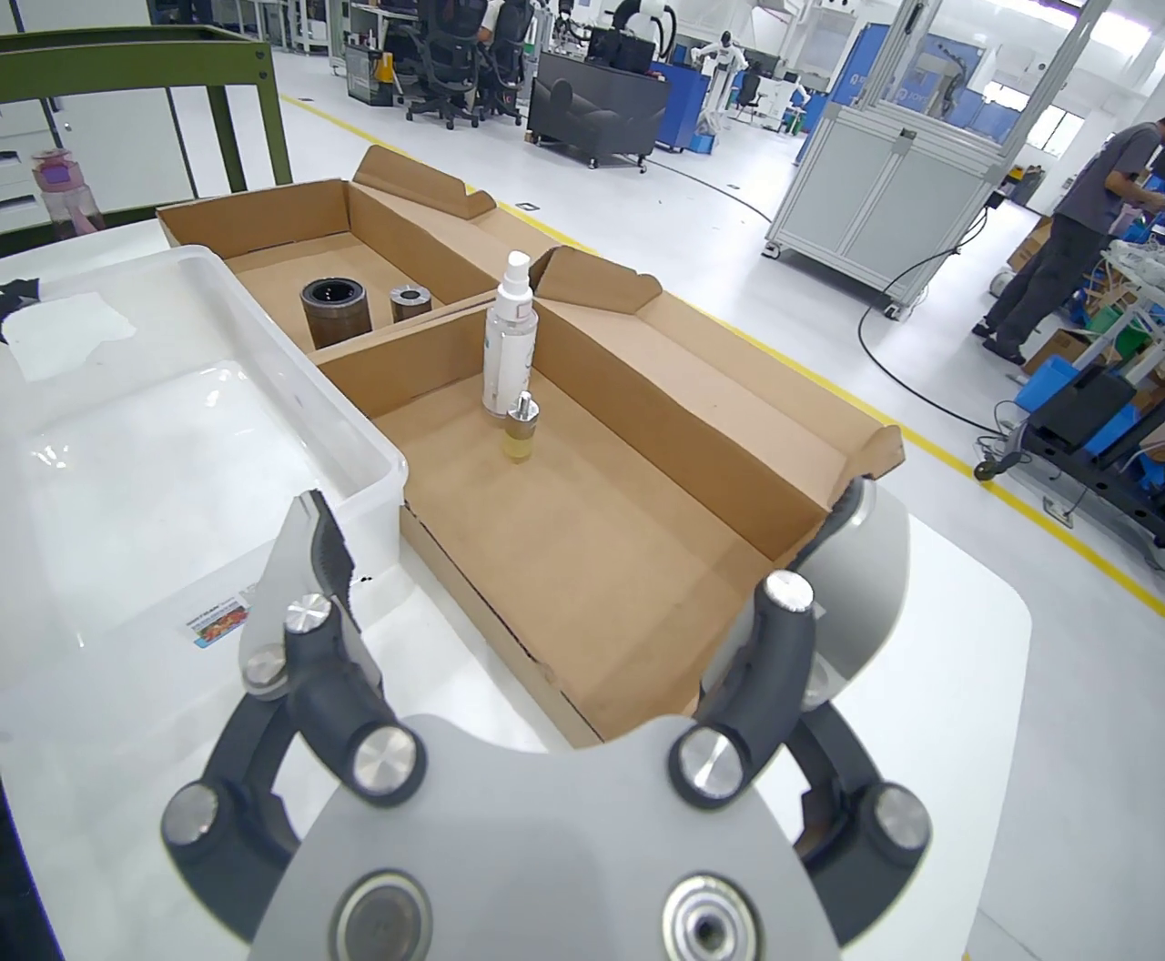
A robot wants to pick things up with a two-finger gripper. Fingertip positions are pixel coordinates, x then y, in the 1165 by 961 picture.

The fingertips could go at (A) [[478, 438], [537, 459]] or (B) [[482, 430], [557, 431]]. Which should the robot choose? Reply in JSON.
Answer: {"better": "B", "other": "misses"}

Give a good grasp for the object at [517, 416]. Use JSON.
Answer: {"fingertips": [[493, 426], [547, 433]]}

